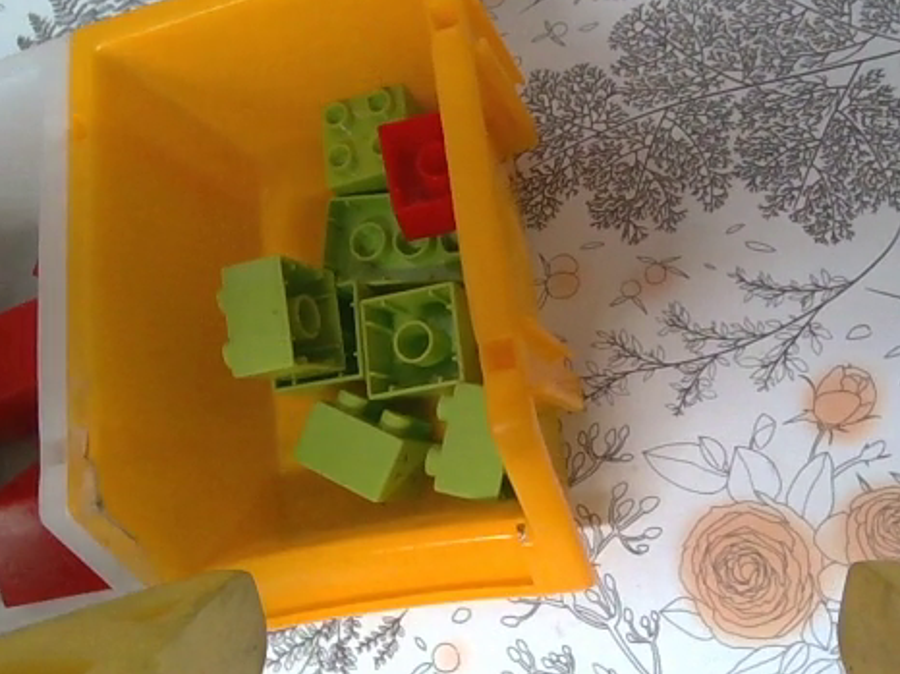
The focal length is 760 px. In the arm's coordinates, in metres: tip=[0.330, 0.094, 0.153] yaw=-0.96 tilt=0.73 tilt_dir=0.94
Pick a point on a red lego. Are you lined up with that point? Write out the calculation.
Red lego: pixel (425, 170)
Where the gripper would land if lowered vertically: (677, 544)
Offset right in the image ≈ -0.064 m
Offset up in the image ≈ 0.109 m
Image right, in the arm's axes = (cos(yaw), sin(yaw)) = (cos(-0.96), sin(-0.96)) = (0.574, -0.819)
Image up, in the arm's axes = (-sin(yaw), cos(yaw)) = (0.819, 0.574)
Move = offset right × image right + offset up × image up = -0.064 × (0.574, -0.819) + 0.109 × (0.819, 0.574) = (0.053, 0.115) m
Target = tip + move = (0.330, 0.094) + (0.053, 0.115) = (0.383, 0.209) m
Distance to move = √(0.053² + 0.115²) = 0.127 m
Lined up (within 0.02 m)? 0.127 ≥ 0.02, so no
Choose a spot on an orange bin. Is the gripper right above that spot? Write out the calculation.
Orange bin: pixel (190, 103)
Where the gripper would land if lowered vertically: (677, 544)
Offset right in the image ≈ -0.142 m
Offset up in the image ≈ 0.139 m
Image right, in the arm's axes = (cos(yaw), sin(yaw)) = (cos(-0.96), sin(-0.96)) = (0.574, -0.819)
Image up, in the arm's axes = (-sin(yaw), cos(yaw)) = (0.819, 0.574)
Move = offset right × image right + offset up × image up = -0.142 × (0.574, -0.819) + 0.139 × (0.819, 0.574) = (0.032, 0.196) m
Target = tip + move = (0.330, 0.094) + (0.032, 0.196) = (0.362, 0.290) m
Distance to move = √(0.032² + 0.196²) = 0.199 m
Lined up (within 0.02 m)? 0.199 ≥ 0.02, so no
